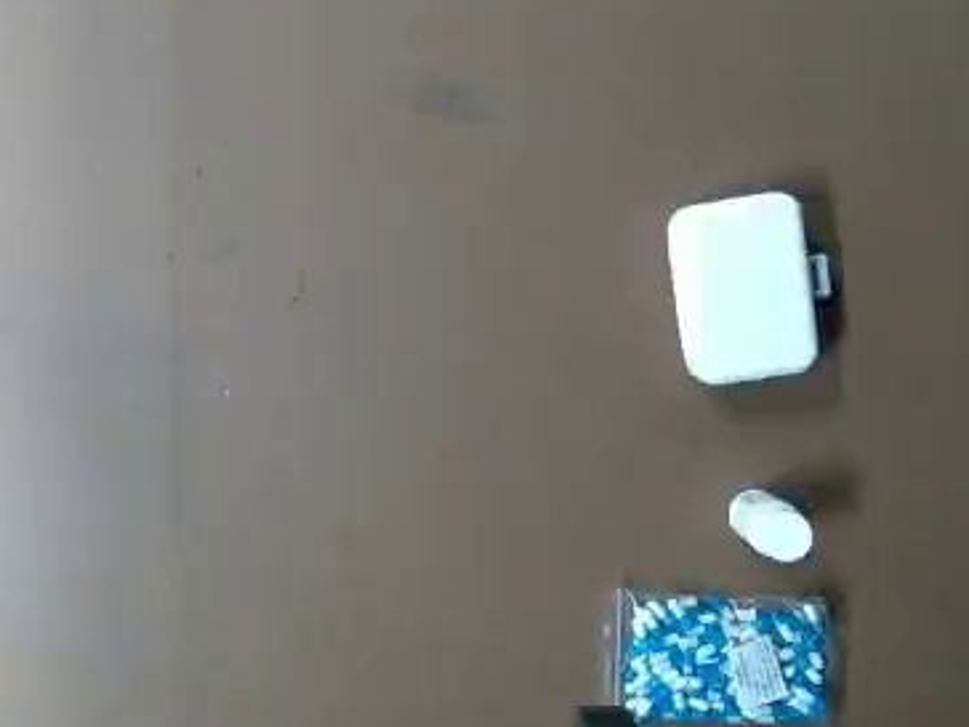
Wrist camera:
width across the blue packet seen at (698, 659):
8.2 cm
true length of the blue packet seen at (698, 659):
13.4 cm
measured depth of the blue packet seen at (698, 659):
65.1 cm
